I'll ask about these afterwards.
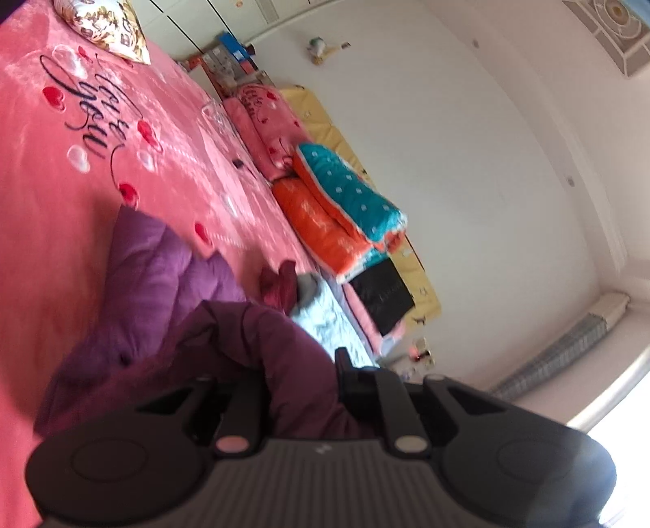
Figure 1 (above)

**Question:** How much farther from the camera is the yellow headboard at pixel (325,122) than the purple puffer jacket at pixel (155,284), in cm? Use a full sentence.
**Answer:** With the purple puffer jacket at pixel (155,284) set to zero depth, the yellow headboard at pixel (325,122) sits at 162.0 cm.

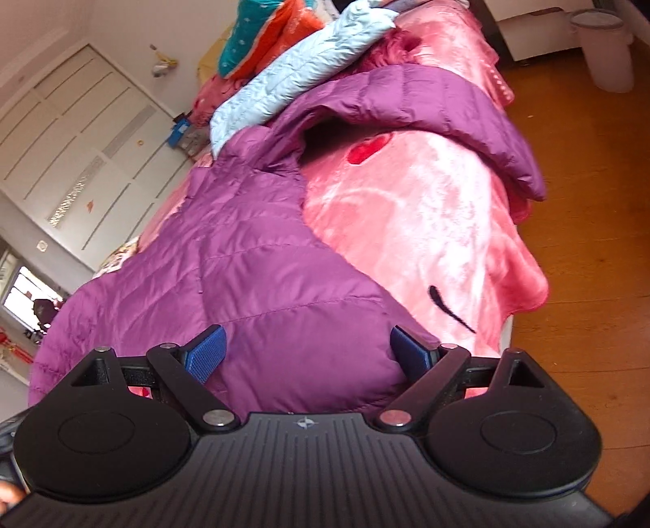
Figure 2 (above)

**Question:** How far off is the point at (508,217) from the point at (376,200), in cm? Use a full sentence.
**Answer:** The segment joining the point at (376,200) and the point at (508,217) has a length of 17.9 cm.

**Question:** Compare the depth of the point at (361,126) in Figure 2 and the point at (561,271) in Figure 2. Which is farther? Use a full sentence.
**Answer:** Comparing the point at (561,271) in Figure 2 and the point at (361,126) in Figure 2, the more distant object is the point at (561,271) in Figure 2.

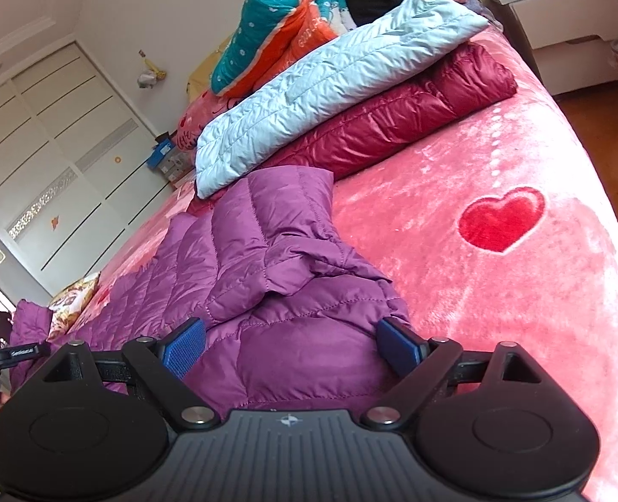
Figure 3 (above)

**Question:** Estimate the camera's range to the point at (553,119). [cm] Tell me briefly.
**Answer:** The camera depth at the point at (553,119) is 20.8 cm.

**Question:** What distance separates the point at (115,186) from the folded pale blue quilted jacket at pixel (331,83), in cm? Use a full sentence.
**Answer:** A straight line from the point at (115,186) to the folded pale blue quilted jacket at pixel (331,83) would be 249.6 cm long.

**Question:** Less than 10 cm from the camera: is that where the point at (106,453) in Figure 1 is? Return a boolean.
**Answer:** true

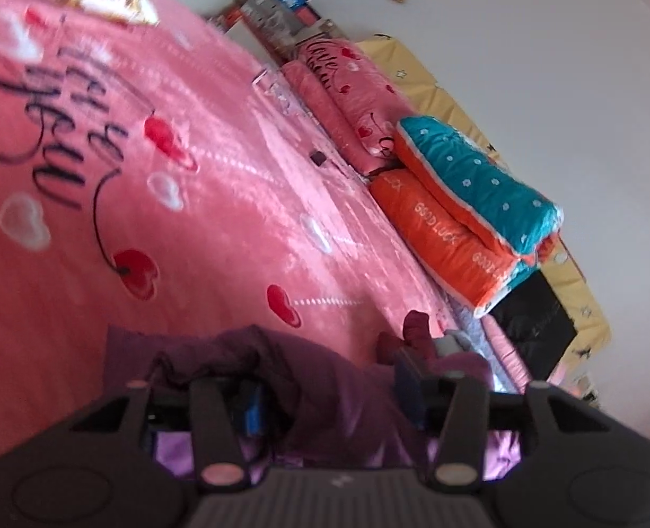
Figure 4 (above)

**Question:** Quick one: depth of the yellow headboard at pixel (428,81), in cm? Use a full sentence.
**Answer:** The yellow headboard at pixel (428,81) lies at roughly 177.5 cm from the camera.

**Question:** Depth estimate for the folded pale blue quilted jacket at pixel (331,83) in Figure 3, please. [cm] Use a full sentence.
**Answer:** By my estimate, the folded pale blue quilted jacket at pixel (331,83) in Figure 3 is 29.1 cm from the camera.

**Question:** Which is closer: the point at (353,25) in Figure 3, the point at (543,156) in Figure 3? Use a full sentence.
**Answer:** Between the point at (353,25) in Figure 3 and the point at (543,156) in Figure 3, the one closer to the camera is the point at (543,156) in Figure 3.

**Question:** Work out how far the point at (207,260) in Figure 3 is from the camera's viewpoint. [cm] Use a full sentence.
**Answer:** Measured from the camera, the point at (207,260) in Figure 3 is 25.0 cm away.

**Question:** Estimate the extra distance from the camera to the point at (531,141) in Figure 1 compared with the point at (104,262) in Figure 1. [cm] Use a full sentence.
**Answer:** Along the optical axis, the point at (531,141) in Figure 1 lies beyond the point at (104,262) in Figure 1 by 143.6 cm.

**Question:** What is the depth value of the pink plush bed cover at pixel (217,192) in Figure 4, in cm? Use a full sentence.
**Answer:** The pink plush bed cover at pixel (217,192) in Figure 4 appears at a camera distance of 49.0 cm.

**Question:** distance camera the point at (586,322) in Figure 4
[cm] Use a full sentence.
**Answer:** In camera coordinates, the point at (586,322) in Figure 4 has a depth of 147.6 cm.

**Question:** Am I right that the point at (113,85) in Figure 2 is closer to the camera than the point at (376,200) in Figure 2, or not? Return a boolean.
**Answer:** false

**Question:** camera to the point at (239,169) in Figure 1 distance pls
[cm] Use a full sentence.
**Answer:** Looking through the camera, the point at (239,169) in Figure 1 is about 109.1 cm away.

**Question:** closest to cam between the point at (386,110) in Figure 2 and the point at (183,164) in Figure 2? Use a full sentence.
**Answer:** Looking at the point at (386,110) in Figure 2 and the point at (183,164) in Figure 2, what sits nearer the lens is the point at (386,110) in Figure 2.

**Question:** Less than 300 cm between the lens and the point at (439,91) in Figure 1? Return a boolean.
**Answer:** true

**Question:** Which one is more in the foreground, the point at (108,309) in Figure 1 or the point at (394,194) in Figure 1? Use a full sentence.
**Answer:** Of the point at (394,194) in Figure 1 and the point at (108,309) in Figure 1, the one nearer the lens is the point at (108,309) in Figure 1.

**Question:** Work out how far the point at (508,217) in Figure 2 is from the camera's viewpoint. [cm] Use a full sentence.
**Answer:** The point at (508,217) in Figure 2 lies at roughly 30.0 cm from the camera.

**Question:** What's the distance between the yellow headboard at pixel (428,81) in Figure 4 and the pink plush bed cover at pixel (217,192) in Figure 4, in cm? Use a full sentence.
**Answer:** The estimated distance from the pink plush bed cover at pixel (217,192) in Figure 4 to the yellow headboard at pixel (428,81) in Figure 4 is 165.4 cm.

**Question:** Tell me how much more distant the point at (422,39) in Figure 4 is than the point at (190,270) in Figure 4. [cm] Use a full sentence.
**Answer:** From the camera, the point at (422,39) in Figure 4 is more distant than the point at (190,270) in Figure 4 by 145.7 cm.

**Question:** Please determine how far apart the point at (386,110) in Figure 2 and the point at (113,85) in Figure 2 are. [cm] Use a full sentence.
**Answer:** The real-world distance between the point at (386,110) in Figure 2 and the point at (113,85) in Figure 2 is approximately 303.7 cm.

